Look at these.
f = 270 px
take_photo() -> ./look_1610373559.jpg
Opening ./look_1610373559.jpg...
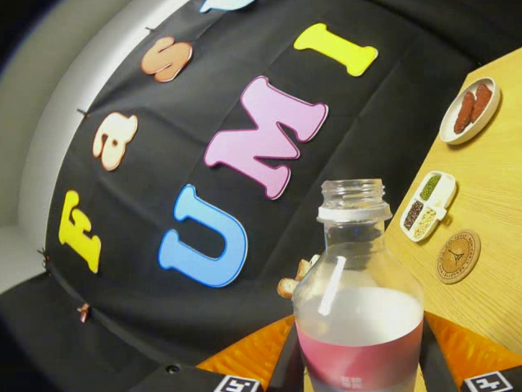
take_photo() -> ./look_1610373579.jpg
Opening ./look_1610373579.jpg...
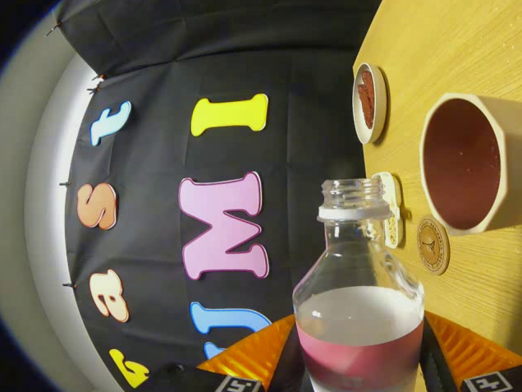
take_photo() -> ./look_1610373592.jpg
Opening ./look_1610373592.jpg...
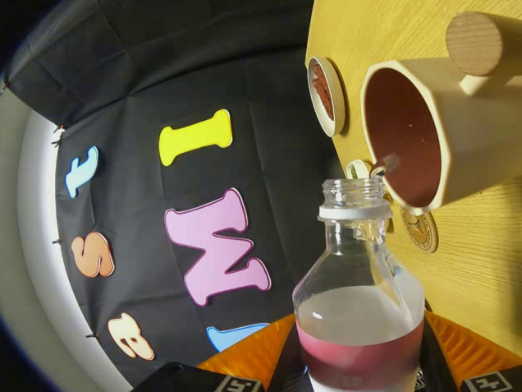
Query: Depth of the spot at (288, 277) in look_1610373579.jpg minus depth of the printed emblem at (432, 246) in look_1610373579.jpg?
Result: ~45 cm.
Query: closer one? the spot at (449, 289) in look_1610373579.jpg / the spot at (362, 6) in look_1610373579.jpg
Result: The spot at (449, 289) in look_1610373579.jpg.
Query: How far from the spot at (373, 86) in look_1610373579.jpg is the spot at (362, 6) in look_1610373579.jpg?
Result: ~56 cm.
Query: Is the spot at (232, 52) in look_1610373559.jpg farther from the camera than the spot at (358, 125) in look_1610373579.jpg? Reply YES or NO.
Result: YES.
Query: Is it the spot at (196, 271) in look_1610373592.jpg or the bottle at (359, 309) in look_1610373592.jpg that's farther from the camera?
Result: The spot at (196, 271) in look_1610373592.jpg.
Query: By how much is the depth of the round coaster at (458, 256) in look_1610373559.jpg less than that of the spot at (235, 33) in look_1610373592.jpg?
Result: 58 cm.
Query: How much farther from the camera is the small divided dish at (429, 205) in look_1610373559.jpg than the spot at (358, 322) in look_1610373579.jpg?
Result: 38 cm.
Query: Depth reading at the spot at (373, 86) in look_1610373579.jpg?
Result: ~54 cm.
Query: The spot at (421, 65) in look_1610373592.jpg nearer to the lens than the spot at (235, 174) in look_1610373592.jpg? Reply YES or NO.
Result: YES.
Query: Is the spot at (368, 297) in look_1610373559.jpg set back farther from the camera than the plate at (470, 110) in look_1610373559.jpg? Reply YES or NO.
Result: NO.
